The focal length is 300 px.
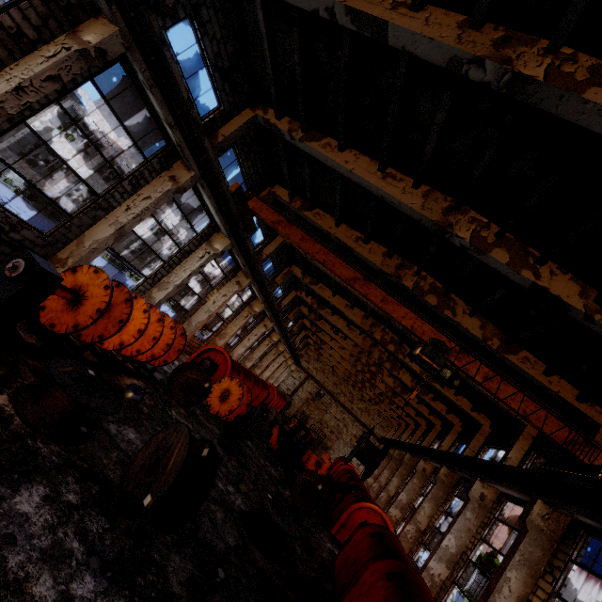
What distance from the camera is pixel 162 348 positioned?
10938 mm

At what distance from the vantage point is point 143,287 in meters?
14.1

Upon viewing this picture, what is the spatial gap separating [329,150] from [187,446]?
10322 millimetres

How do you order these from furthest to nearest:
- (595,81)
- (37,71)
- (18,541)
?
(37,71) > (595,81) > (18,541)

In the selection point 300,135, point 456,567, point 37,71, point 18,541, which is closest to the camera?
point 18,541

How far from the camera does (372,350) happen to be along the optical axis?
26.1 meters

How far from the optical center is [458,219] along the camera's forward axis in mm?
9469

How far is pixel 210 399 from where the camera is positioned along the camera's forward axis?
47.6 feet

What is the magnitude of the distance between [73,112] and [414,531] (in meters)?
42.4

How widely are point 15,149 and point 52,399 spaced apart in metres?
39.1

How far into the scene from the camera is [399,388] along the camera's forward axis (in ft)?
95.0

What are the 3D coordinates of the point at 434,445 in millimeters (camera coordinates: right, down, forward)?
(11642, 12629, 26328)

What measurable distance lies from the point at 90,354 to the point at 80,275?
2.46m

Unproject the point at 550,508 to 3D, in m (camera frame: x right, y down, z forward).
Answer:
(8.41, 6.98, 10.13)

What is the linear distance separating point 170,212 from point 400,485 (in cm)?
3785

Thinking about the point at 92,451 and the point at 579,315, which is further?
the point at 579,315

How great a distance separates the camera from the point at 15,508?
372 cm

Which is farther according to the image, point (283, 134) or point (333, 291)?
point (333, 291)

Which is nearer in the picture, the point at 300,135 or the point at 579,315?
the point at 579,315

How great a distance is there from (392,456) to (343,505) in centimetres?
1776

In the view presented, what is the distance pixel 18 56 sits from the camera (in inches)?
269

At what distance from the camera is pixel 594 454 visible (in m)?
9.73

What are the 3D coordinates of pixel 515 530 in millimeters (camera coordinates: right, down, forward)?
(8351, 8899, 11695)
